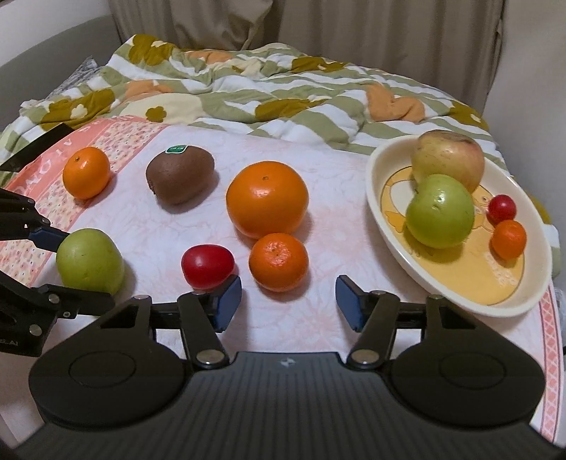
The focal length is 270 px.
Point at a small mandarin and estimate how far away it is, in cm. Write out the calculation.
Position in the image: (279, 261)
Endpoints: (248, 262), (309, 262)
Apparent size = 309 - 248 = 61 px
Physical size ≈ 3.7 cm
Depth = focal length · physical size / apparent size = 270 · 3.7 / 61 = 16.4 cm
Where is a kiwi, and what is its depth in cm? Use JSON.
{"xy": [180, 175], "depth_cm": 20.2}
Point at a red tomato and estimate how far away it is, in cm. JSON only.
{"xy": [208, 265], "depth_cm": 15.8}
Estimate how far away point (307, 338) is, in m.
0.15
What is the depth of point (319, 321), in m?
0.16
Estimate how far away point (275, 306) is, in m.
0.16
